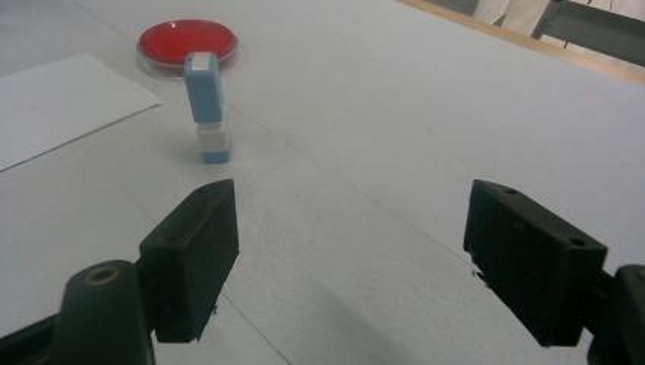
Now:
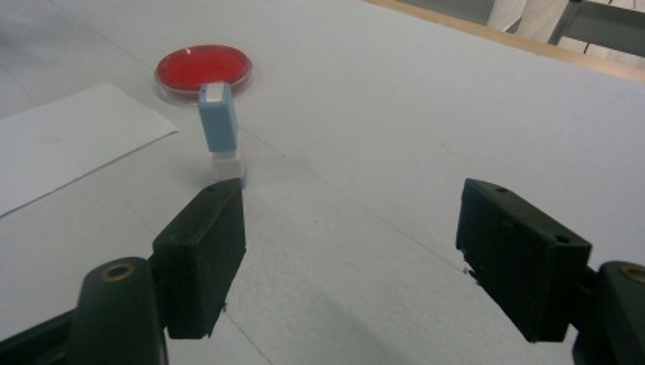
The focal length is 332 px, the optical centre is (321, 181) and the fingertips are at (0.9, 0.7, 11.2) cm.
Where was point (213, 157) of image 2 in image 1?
[198, 128]
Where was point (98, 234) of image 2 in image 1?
[78, 203]
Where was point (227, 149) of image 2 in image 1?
[212, 120]
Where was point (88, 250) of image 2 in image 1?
[69, 218]
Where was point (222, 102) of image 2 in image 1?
[209, 71]
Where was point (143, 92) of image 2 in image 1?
[125, 64]
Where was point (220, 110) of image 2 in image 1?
[207, 79]
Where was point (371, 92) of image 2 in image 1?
[358, 74]
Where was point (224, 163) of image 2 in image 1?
[209, 134]
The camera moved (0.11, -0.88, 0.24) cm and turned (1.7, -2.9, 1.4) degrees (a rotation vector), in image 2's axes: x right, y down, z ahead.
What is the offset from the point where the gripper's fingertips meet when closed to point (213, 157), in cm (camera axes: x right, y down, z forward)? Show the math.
Same point in image 1: (198, 128)
Lens distortion: small
Without the rotation = (198, 128) rotated by (-1.7, 2.9, -1.4) degrees = (216, 142)
Shift in y = 142 - 157 = -15 px
Pixels from centre = 142 - 181 = -39 px
Depth = (focal length × move down - pixels from centre × move ahead) / shift = (332 × (-0.88) - (-39) × 0.24) / (-15) = (-292.16 - (-9.36)) / (-15) = -282.8 / (-15) = 18.9 cm
Right of the camera = (x - centre x) × depth / focal length = (213 - 321) × 18.9 / 332 = -6.1 cm
Down from the camera = (y - centre y) × depth / focal length = (157 - 181) × 18.9 / 332 = -1.4 cm
Offset = (right, down, depth) - fingertips = (-6.1, -1.4, 18.9) - (0.9, 0.7, 11.2) = (-7.0, -2.1, 7.7) cm
Between the fingers? no
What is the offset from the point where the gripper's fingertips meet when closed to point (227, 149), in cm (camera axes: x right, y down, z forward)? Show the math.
Same point in image 1: (212, 120)
Lens distortion: small
Without the rotation = (212, 120) rotated by (-1.7, 2.9, -1.4) degrees = (230, 133)
Shift in y = 133 - 149 = -16 px
Pixels from centre = 133 - 181 = -48 px
Depth = (focal length × move down - pixels from centre × move ahead) / shift = (332 × (-0.88) - (-48) × 0.24) / (-16) = (-292.16 - (-11.52)) / (-16) = -280.64 / (-16) = 17.5 cm
Right of the camera = (x - centre x) × depth / focal length = (227 - 321) × 17.5 / 332 = -5.0 cm
Down from the camera = (y - centre y) × depth / focal length = (149 - 181) × 17.5 / 332 = -1.7 cm
Offset = (right, down, depth) - fingertips = (-5.0, -1.7, 17.5) - (0.9, 0.7, 11.2) = (-5.9, -2.4, 6.3) cm
Between the fingers? no
